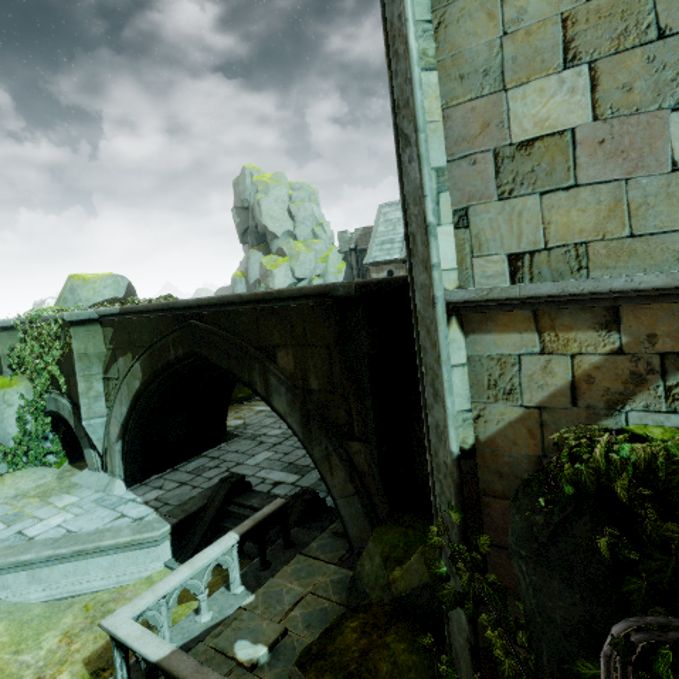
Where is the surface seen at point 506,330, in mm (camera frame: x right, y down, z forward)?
(1471, -101, 4222)

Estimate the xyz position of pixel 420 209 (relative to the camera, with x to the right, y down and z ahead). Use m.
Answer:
(0.75, -1.26, 4.32)

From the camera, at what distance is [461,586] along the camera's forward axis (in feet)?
14.3

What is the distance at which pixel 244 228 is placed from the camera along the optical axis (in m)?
56.9

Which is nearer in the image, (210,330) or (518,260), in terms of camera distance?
(518,260)

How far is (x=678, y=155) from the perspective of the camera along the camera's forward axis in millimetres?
3392

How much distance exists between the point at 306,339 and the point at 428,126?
196 inches

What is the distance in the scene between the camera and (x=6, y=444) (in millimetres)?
13757

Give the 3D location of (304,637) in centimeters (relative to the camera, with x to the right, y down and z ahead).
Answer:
(-56, 422, 690)

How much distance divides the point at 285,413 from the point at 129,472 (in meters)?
6.51

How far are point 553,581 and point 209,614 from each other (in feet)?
19.0

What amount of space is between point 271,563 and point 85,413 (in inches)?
288

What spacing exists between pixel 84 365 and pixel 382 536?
31.6 feet

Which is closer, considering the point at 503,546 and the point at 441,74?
the point at 441,74

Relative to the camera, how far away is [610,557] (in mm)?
3396

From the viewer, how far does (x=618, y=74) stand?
11.4 feet

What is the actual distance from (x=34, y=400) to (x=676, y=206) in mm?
16580

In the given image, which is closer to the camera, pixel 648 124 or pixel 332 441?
pixel 648 124

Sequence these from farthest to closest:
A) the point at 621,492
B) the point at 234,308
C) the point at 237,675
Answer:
the point at 234,308, the point at 237,675, the point at 621,492

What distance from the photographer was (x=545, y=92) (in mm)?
3717

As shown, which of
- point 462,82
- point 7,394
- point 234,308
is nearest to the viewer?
point 462,82

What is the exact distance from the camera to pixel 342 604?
747 centimetres

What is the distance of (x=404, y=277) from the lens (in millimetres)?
7043
